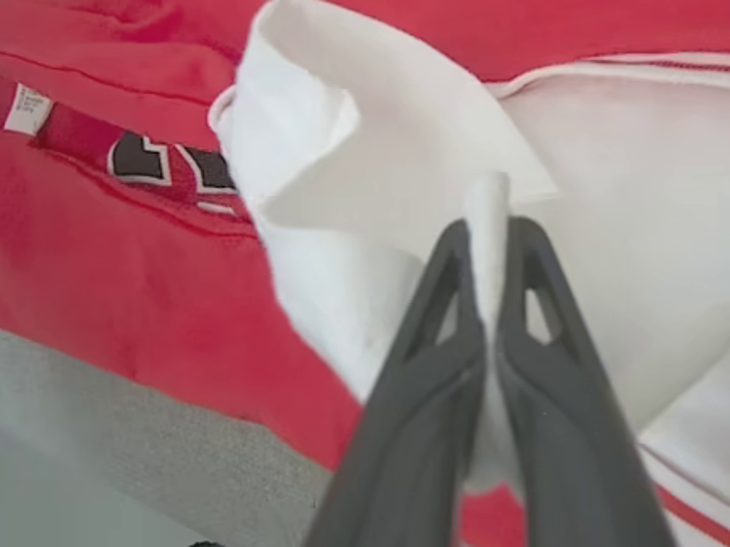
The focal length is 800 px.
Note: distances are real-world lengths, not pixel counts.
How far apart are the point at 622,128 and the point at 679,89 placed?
1.5 cm

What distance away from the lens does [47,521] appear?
96.3 cm

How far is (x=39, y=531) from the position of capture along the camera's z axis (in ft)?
3.185

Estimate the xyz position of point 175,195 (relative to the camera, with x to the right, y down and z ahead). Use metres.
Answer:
(-0.064, -0.028, 0.289)

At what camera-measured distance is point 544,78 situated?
0.606 feet

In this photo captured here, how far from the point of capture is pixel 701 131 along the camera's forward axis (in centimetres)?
15.4

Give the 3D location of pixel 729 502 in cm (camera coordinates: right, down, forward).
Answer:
(7.6, 4.9, 16.4)

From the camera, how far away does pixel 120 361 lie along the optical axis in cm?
31.1

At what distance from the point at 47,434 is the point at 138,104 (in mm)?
171

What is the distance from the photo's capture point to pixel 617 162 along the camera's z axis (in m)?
0.161

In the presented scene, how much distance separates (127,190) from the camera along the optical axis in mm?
299

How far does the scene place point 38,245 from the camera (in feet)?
1.085

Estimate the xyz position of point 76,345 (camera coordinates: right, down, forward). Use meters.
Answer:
(-0.104, 0.025, 0.323)

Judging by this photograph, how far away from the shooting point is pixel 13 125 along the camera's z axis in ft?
1.165
